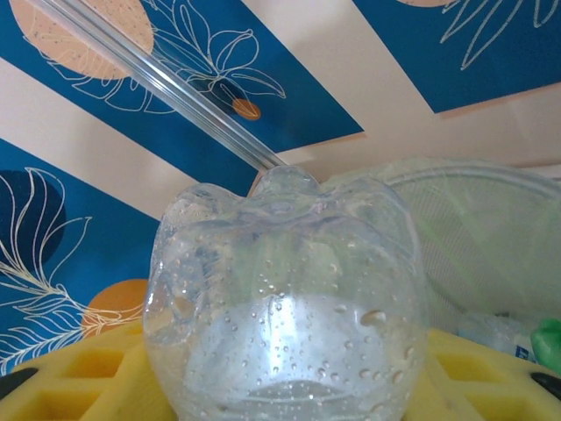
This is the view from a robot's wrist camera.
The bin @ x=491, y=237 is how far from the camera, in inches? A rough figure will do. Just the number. 10
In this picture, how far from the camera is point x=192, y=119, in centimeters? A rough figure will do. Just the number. 69
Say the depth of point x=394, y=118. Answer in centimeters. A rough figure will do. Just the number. 53
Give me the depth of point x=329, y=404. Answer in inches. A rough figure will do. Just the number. 2
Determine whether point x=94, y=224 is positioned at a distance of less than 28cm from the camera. No
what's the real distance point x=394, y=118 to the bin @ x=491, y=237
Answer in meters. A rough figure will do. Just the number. 0.31
